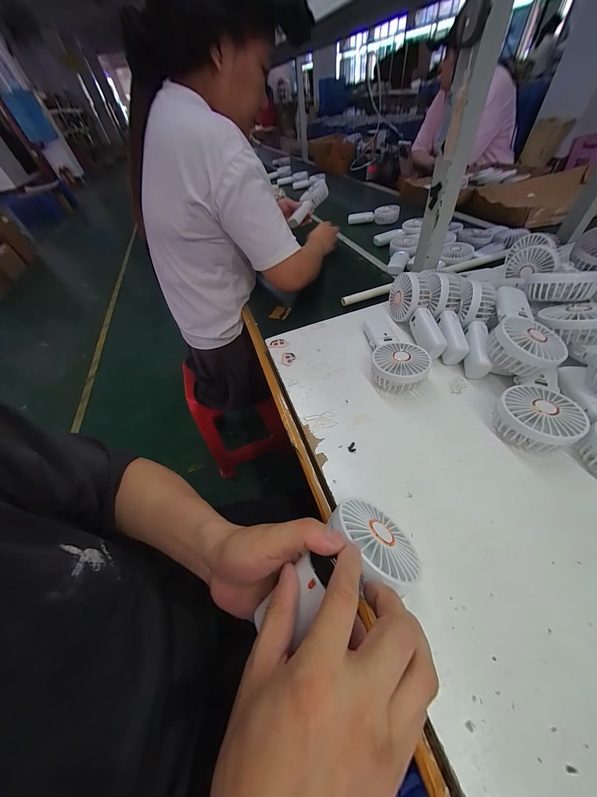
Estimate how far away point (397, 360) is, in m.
0.415
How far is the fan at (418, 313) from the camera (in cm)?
46.1
